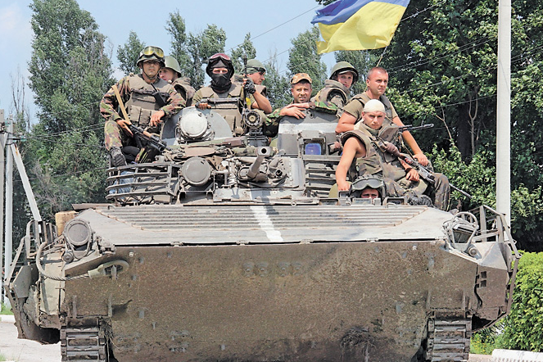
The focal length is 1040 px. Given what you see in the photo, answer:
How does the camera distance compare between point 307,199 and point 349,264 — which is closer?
point 349,264

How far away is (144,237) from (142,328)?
75 cm

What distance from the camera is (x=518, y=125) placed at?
27.0 metres

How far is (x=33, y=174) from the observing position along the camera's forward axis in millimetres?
47793

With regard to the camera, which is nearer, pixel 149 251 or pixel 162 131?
pixel 149 251

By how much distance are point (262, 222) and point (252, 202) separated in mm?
1282

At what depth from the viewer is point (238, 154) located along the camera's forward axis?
423 inches

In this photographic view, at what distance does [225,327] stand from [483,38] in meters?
19.3

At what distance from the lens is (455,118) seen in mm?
28276

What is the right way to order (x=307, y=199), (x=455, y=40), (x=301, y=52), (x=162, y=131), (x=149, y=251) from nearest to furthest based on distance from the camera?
(x=149, y=251), (x=307, y=199), (x=162, y=131), (x=455, y=40), (x=301, y=52)

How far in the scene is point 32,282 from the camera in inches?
339

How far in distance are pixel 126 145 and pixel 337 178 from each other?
2991mm

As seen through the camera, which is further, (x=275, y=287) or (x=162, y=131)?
(x=162, y=131)

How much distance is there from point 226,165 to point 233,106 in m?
1.92

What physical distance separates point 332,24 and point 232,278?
12826 mm

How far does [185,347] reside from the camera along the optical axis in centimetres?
833

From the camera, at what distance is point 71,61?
151ft

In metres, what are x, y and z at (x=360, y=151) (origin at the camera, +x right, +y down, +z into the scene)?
(0.92, -0.30, 10.72)

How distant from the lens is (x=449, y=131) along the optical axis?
27242 mm

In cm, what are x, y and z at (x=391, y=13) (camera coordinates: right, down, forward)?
(224, -312, 1933)

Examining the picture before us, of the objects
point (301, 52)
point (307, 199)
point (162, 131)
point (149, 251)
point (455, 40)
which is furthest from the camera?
point (301, 52)

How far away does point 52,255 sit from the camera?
847 cm

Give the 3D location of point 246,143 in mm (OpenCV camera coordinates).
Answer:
(-260, -395, 11008)
